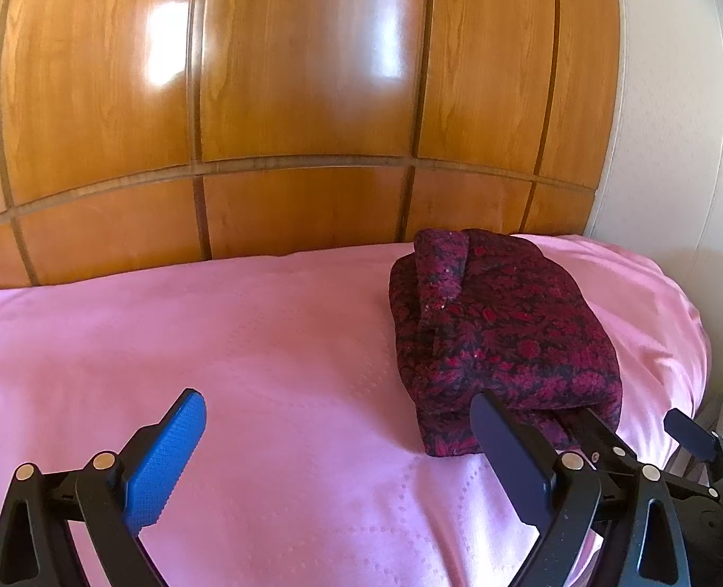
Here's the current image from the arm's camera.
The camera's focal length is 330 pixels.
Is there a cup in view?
No, there isn't.

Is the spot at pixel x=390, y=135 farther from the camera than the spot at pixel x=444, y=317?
Yes

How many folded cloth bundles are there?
There is one folded cloth bundle.

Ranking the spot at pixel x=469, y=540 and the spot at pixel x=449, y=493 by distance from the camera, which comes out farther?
spot at pixel x=449, y=493

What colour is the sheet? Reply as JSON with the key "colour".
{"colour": "pink"}

